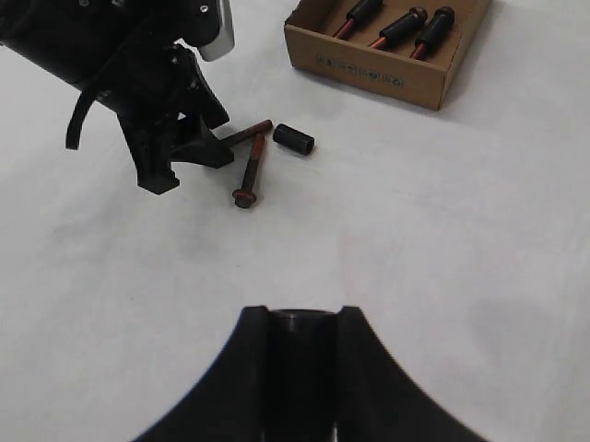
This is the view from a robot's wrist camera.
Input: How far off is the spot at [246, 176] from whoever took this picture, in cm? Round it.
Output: 37 cm.
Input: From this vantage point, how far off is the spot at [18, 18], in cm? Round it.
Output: 22 cm.
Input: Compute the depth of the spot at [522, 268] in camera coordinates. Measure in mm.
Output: 313 mm.
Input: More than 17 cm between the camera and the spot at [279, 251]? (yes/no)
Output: Yes.
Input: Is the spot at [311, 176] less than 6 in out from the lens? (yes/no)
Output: No.
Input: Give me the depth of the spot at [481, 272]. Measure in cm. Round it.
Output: 32 cm.
